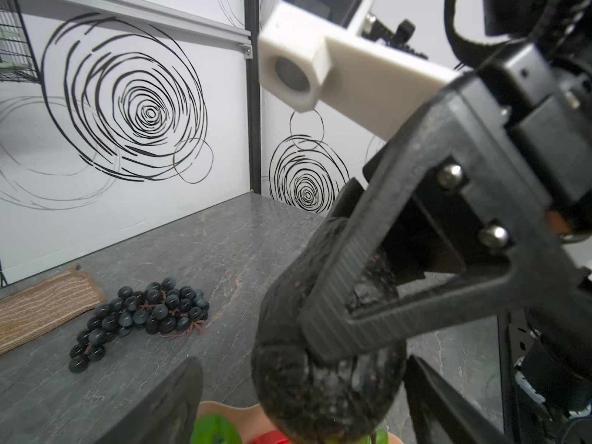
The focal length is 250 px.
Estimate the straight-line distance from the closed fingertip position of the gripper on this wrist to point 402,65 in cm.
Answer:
11.5

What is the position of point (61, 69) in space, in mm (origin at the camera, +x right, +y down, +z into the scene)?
(-412, -251, 455)

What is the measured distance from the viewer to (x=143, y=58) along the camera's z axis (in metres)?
0.546

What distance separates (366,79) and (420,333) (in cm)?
9.4

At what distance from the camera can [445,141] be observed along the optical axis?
7.0 cm

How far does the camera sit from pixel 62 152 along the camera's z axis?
486mm

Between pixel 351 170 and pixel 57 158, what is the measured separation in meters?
0.636

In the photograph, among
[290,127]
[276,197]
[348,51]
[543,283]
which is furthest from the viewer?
[276,197]

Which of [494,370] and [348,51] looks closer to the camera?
[348,51]

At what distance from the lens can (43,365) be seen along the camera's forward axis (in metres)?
0.317

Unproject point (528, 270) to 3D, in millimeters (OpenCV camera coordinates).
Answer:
(67, 13, 68)

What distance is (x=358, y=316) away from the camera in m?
0.078

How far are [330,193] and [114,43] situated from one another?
0.577m

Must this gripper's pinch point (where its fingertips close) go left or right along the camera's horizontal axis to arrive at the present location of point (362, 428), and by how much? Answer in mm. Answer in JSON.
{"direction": "right", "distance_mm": 18}

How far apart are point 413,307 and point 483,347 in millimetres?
403

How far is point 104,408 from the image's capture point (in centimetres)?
27.7

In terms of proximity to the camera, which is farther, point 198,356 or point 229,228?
point 229,228

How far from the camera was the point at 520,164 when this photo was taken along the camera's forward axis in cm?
6.9

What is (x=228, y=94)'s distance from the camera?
733 millimetres

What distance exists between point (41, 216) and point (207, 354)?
42.6 centimetres

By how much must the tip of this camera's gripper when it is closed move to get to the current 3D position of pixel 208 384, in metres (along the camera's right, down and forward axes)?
(-0.107, 0.132, 0.209)

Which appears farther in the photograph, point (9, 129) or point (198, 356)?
point (9, 129)

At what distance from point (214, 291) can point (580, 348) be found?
0.470 m

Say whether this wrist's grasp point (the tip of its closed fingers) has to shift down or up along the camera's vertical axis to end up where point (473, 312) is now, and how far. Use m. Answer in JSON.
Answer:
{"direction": "up", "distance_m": 0.027}

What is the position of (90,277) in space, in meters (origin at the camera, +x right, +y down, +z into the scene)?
(-0.354, 0.089, 0.441)

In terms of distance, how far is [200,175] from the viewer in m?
0.730

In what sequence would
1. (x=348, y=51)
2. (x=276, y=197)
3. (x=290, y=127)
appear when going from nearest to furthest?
1. (x=348, y=51)
2. (x=290, y=127)
3. (x=276, y=197)
